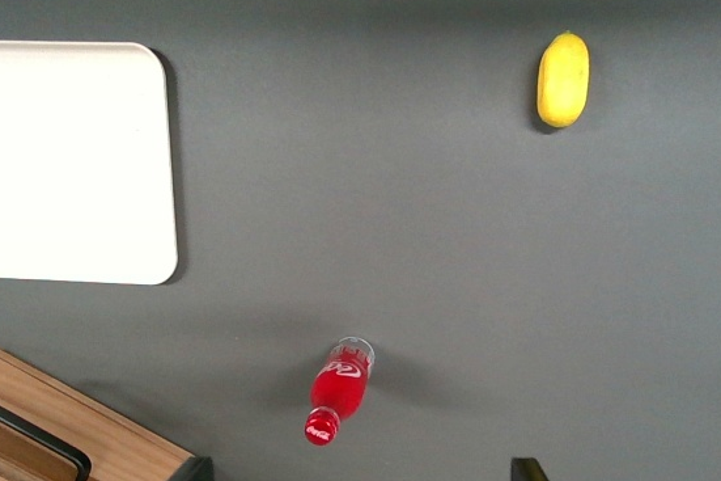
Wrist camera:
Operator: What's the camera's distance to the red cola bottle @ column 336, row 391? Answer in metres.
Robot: 0.486 metres
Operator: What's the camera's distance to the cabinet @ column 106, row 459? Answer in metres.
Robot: 0.584 metres
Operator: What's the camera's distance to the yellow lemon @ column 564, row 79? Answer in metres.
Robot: 0.487 metres
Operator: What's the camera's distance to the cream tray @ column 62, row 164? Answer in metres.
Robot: 0.587 metres
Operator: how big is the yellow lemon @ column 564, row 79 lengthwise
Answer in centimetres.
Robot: 9.2 centimetres
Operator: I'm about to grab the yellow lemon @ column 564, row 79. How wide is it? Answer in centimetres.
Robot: 5.0 centimetres
